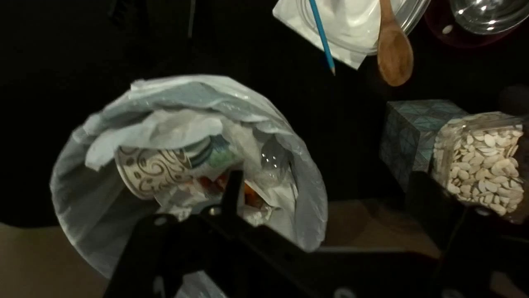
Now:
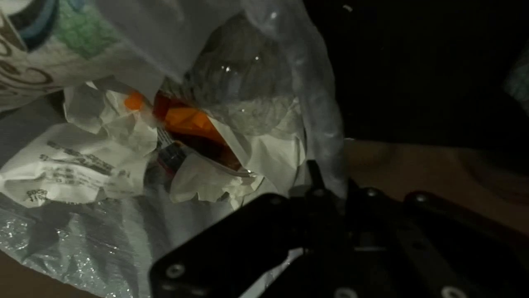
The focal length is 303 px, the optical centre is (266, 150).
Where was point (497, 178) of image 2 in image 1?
[394, 217]
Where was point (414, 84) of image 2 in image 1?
[322, 161]
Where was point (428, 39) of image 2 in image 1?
[322, 133]
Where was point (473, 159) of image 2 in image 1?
[377, 206]
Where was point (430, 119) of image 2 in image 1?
[340, 182]
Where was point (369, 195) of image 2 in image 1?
on the gripper
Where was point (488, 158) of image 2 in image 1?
[386, 204]
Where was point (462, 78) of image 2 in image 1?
[351, 153]
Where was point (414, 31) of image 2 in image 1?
[312, 129]
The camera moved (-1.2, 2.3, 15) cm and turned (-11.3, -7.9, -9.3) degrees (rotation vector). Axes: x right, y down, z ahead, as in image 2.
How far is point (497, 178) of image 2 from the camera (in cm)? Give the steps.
Match in image 1: (394, 217)
Lens distortion: small
With the camera's turn undone = (394, 217) rotated by (11.3, 7.9, 9.3) degrees = (433, 183)
Disparity in x = 433 - 497 = -64 px
Pixels from centre = 433 - 266 = 167 px
Depth = (focal length × move right - pixels from centre × move ahead) / disparity = (303 × (-1.2) - 167 × 15) / (-64) = (-363.6 - 2505) / (-64) = -2868.6 / (-64) = 44.8 cm
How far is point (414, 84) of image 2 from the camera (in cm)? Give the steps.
Match in image 1: (322, 161)
Lens distortion: small
With the camera's turn undone = (322, 161) rotated by (11.3, 7.9, 9.3) degrees = (370, 113)
Disparity in x = 370 - 414 = -44 px
Pixels from centre = 370 - 266 = 104 px
Depth = (focal length × move right - pixels from centre × move ahead) / disparity = (303 × (-1.2) - 104 × 15) / (-44) = (-363.6 - 1560) / (-44) = -1923.6 / (-44) = 43.7 cm
